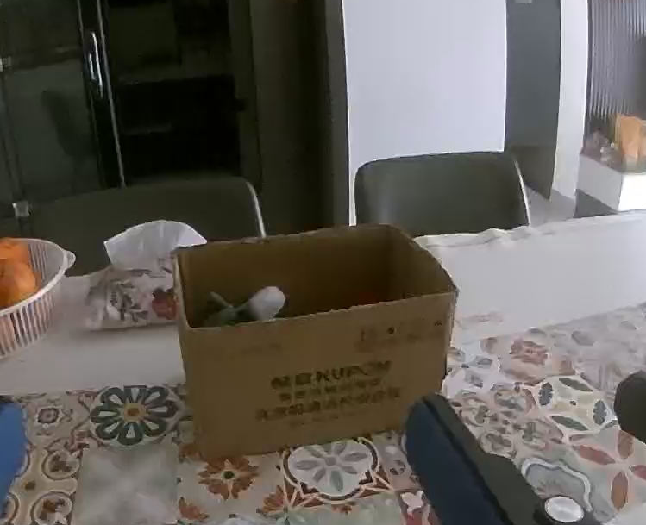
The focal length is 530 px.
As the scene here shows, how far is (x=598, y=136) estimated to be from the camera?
8.911 feet

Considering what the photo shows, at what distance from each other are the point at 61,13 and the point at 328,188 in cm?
103.6

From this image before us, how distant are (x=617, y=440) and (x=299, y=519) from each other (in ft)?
1.088

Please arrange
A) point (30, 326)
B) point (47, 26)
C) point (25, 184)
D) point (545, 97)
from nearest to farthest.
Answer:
point (30, 326) → point (47, 26) → point (25, 184) → point (545, 97)

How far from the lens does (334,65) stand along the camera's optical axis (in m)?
1.543

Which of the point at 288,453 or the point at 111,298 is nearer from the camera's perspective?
the point at 288,453

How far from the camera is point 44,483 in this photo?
1.341ft

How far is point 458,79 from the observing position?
166.3cm

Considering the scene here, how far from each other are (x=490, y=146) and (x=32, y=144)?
5.130ft

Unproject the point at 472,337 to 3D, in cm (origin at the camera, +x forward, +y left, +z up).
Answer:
(63.9, -18.8, -9.2)

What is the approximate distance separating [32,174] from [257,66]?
0.844 m

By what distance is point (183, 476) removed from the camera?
43.7cm

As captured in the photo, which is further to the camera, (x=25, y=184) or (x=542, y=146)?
(x=542, y=146)

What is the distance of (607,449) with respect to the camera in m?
0.456

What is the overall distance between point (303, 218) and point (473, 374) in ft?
4.757

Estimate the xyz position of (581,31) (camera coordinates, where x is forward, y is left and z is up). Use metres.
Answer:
(2.577, -1.543, 1.275)

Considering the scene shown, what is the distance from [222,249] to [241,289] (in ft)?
0.157

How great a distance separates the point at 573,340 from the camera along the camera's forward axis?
0.624m

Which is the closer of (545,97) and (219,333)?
(219,333)

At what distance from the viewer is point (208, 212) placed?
2.714 ft

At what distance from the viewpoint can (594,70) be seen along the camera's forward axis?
2.621m

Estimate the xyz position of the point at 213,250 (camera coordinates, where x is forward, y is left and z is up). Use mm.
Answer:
(516, 108, 12)

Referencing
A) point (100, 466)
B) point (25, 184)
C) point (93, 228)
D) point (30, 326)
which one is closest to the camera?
point (100, 466)
